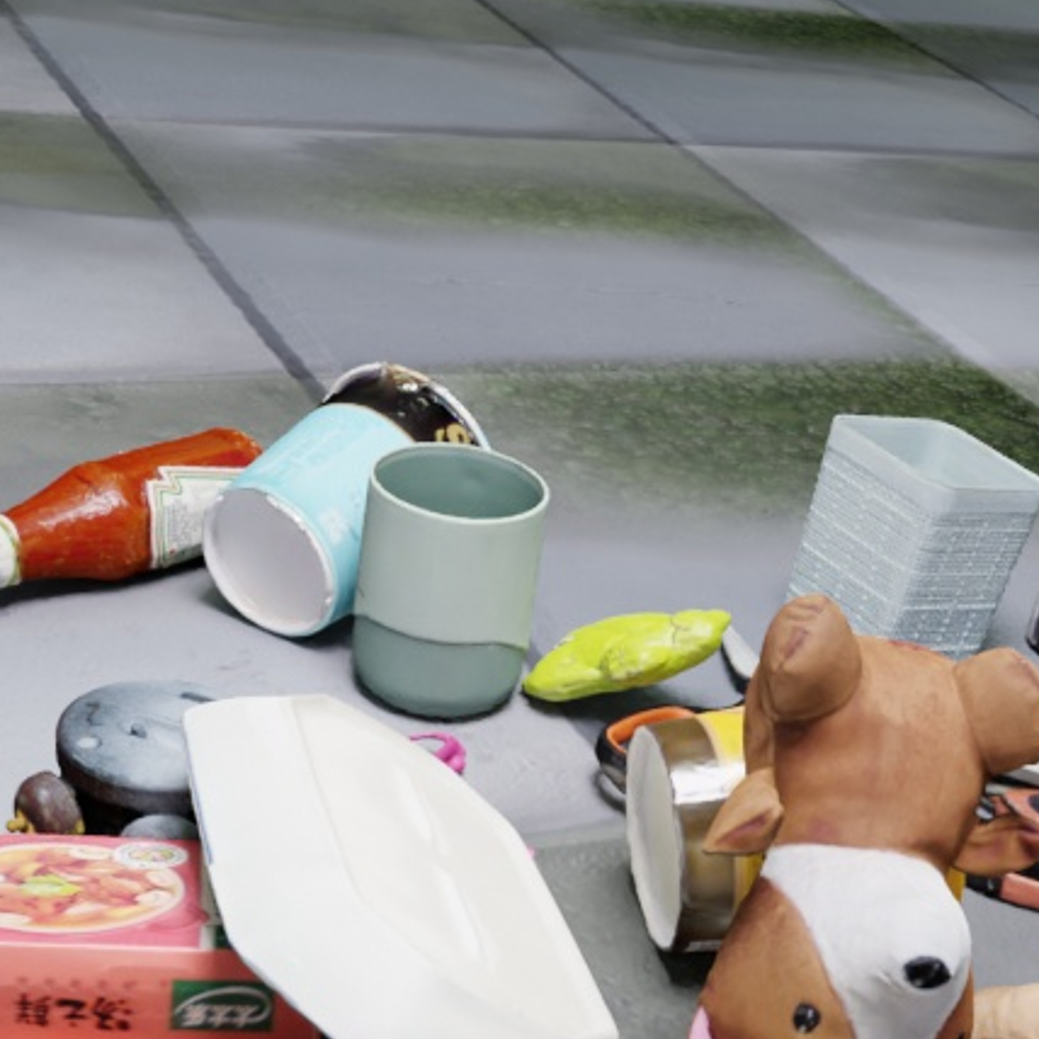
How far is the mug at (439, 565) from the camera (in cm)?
104.0
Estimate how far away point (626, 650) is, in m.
1.036
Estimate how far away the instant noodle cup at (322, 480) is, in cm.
108.5
